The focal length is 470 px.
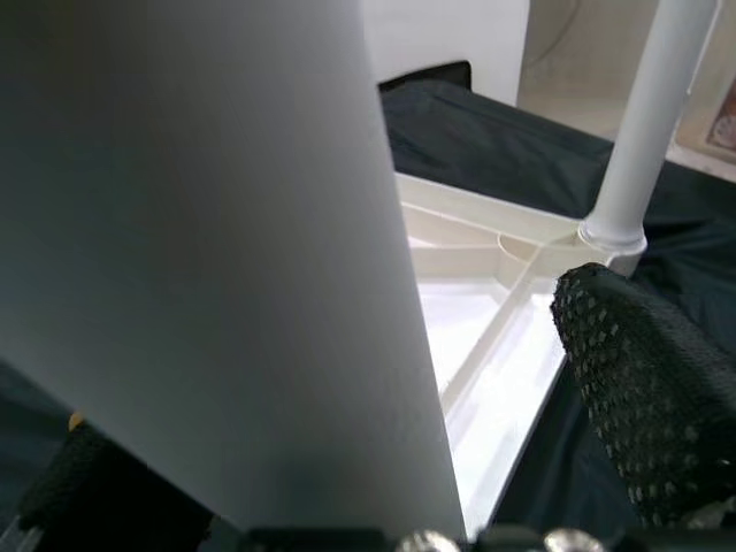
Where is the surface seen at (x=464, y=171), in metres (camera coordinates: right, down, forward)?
(0.119, -0.123, 0.592)

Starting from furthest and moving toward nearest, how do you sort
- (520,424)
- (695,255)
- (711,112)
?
(711,112), (695,255), (520,424)

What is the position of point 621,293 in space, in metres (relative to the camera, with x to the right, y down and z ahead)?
(0.044, 0.004, 0.082)

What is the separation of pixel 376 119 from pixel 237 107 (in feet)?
0.079

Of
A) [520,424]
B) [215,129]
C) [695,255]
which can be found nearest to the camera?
[215,129]

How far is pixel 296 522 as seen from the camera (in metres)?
0.069

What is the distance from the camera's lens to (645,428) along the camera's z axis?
0.068 meters

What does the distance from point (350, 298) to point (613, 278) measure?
5.4cm

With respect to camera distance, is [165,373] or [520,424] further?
[520,424]

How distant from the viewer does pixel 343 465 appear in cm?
6.9

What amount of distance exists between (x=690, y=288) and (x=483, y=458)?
0.252 metres

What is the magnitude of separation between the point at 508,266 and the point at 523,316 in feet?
0.193

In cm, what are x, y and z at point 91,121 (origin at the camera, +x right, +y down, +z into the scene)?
(-2.7, -1.5, 4.6)

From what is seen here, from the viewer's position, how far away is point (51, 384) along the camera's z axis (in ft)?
0.204

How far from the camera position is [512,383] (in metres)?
0.320

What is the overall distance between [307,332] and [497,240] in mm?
399

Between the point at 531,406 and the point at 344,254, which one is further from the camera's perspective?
the point at 531,406

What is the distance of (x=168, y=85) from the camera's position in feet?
0.156

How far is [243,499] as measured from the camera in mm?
66

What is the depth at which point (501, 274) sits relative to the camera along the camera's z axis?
0.397 meters

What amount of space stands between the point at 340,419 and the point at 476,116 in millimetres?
725

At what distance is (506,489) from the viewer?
0.272m
